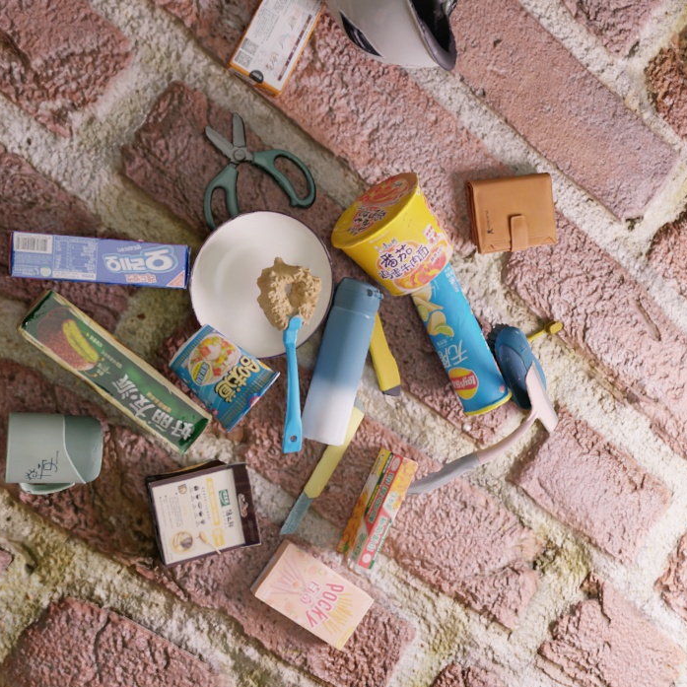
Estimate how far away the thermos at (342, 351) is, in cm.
119.8
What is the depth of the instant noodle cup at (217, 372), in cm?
110.0
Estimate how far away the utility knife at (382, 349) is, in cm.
124.5
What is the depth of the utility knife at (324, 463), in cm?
123.1
